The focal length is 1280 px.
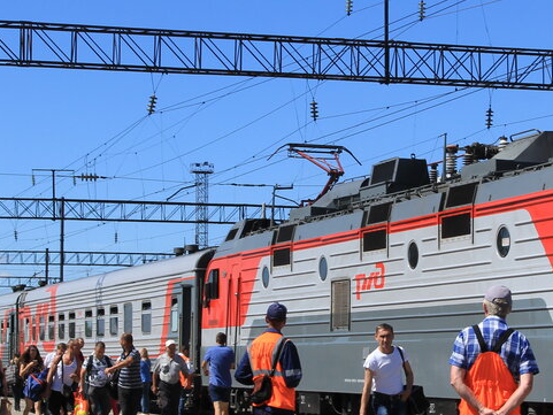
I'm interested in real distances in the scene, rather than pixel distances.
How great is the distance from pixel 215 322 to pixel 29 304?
15.4m

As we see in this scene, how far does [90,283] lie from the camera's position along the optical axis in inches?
1376

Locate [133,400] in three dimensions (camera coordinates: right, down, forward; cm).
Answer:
(-221, 299, 1976)

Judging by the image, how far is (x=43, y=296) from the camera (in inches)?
1533

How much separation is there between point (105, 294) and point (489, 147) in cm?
1711

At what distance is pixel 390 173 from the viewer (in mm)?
20259

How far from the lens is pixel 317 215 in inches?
882

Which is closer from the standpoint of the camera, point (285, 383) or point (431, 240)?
point (285, 383)

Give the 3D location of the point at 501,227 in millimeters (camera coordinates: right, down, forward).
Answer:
(2804, 242, 15792)

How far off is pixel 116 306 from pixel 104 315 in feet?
3.19

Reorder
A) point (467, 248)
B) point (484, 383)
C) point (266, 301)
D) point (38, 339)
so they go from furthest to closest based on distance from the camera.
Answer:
point (38, 339) > point (266, 301) > point (467, 248) > point (484, 383)

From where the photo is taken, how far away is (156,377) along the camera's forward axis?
82.9 ft

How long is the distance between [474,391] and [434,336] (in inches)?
368

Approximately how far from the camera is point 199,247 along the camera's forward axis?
30.4 meters

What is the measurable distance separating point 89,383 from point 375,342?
5.82m

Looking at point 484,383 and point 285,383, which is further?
point 285,383

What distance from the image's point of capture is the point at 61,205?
4681 centimetres

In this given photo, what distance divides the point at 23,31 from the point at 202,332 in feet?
24.0

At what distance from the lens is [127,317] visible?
1246 inches

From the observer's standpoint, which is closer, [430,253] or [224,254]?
[430,253]

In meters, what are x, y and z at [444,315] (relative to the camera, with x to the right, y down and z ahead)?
(2.26, 1.45, 17.03)

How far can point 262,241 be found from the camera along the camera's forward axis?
78.7 feet

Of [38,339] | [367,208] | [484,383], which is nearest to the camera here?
[484,383]
